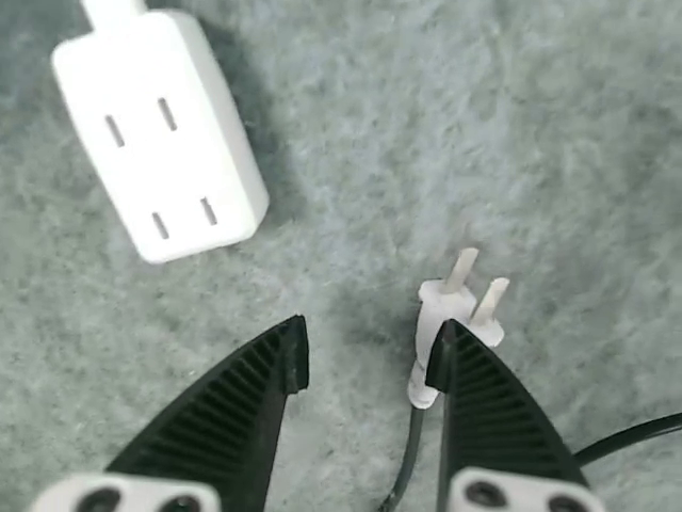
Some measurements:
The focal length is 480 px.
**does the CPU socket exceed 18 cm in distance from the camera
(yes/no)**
I can't see the CPU socket here.

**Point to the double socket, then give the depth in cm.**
(161,132), 9.9 cm

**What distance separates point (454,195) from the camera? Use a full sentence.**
The camera is separated from point (454,195) by 12.6 cm.

